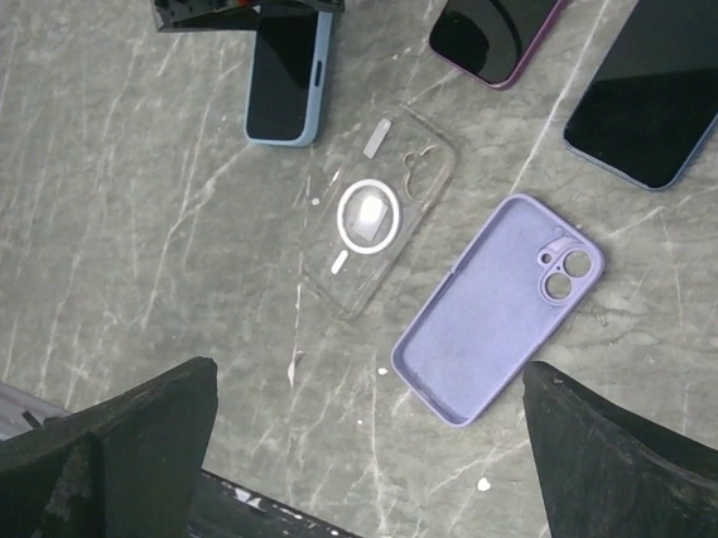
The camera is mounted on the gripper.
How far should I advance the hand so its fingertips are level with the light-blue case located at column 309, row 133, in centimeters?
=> About 28.6 cm along the axis.
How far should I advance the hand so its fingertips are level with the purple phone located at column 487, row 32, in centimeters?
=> About 27.7 cm along the axis.
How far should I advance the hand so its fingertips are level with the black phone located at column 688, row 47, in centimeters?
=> About 21.4 cm along the axis.
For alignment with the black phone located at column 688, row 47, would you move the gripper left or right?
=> Right!
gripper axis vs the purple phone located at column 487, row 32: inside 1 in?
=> Nope.
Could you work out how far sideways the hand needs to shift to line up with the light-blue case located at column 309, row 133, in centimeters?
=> My estimate is 5.6 cm left.
